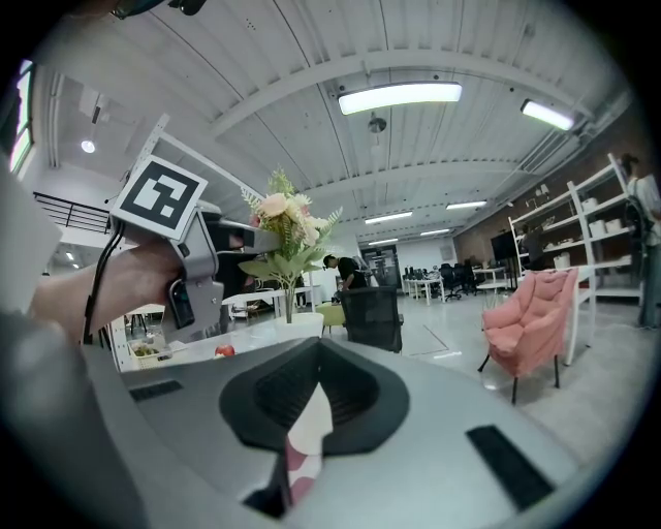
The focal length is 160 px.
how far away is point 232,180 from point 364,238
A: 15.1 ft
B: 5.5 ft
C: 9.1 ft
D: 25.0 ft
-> A
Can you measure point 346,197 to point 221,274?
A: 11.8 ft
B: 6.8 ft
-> A
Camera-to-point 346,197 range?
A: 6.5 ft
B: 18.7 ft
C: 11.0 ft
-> C
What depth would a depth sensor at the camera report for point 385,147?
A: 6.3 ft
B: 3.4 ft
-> A
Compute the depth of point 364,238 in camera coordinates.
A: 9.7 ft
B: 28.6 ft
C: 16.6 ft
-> C
